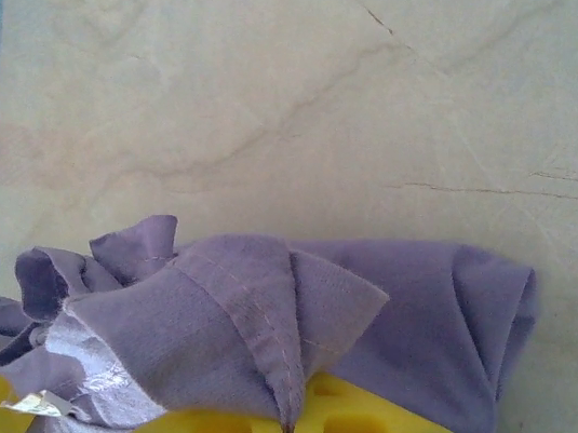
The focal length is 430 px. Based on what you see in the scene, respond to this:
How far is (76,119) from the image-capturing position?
0.374 metres

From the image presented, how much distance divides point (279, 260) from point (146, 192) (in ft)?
0.781

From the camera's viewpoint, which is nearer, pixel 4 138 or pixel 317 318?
pixel 317 318

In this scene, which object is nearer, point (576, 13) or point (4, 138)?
point (576, 13)

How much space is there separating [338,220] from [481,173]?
6.5 centimetres

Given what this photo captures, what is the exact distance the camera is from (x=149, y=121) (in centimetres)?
29.8

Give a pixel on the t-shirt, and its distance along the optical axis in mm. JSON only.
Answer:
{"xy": [223, 319], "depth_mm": 77}

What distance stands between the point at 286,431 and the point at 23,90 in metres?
0.517

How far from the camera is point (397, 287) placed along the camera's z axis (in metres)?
0.164

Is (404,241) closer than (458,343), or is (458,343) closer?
(458,343)

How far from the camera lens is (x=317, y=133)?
20.5 cm

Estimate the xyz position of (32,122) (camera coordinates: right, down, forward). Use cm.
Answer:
(-26.8, -9.8, 44.0)

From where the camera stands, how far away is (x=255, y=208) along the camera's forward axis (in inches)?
9.11

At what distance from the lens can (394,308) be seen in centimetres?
16.2

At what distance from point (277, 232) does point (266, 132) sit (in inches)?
2.11

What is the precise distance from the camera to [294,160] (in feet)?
0.703

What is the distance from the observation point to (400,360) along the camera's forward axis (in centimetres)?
15.7

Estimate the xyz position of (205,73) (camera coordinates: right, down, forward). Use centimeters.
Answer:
(-5.0, -8.6, 25.9)
